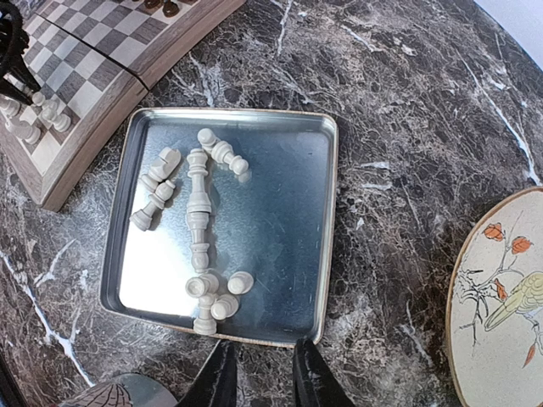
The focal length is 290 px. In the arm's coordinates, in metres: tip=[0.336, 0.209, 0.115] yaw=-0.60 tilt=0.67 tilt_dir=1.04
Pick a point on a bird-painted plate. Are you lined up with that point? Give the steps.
Bird-painted plate: pixel (495, 318)
Spot straight below the gripper: (274, 310)
Error right in the image ≈ 0.176 m
Error up in the image ≈ -0.024 m
Image right, in the arm's axes = (cos(yaw), sin(yaw)) = (cos(-0.60), sin(-0.60)) = (0.825, -0.565)
Image up, in the arm's axes = (-sin(yaw), cos(yaw)) = (0.565, 0.825)
Move = error right × image right + error up × image up = 0.176 × (0.825, -0.565) + (-0.024) × (0.565, 0.825) = (0.132, -0.119) m
Goal = tip + move = (0.336, 0.209) + (0.132, -0.119) = (0.468, 0.090) m
Length of the move = √(0.132² + (-0.119)²) = 0.178 m
Lined up (within 0.02 m)? 0.178 ≥ 0.02, so no
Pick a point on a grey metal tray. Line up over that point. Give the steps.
Grey metal tray: pixel (272, 220)
Spot straight below the gripper: (274, 310)
Error right in the image ≈ -0.001 m
Error up in the image ≈ 0.065 m
Image right, in the arm's axes = (cos(yaw), sin(yaw)) = (cos(-0.60), sin(-0.60)) = (0.825, -0.565)
Image up, in the arm's axes = (-sin(yaw), cos(yaw)) = (0.565, 0.825)
Move = error right × image right + error up × image up = -0.001 × (0.825, -0.565) + 0.065 × (0.565, 0.825) = (0.036, 0.054) m
Goal = tip + move = (0.336, 0.209) + (0.036, 0.054) = (0.372, 0.263) m
Length of the move = √(0.036² + 0.054²) = 0.065 m
Already lined up (within 0.02 m)? 0.065 ≥ 0.02, so no
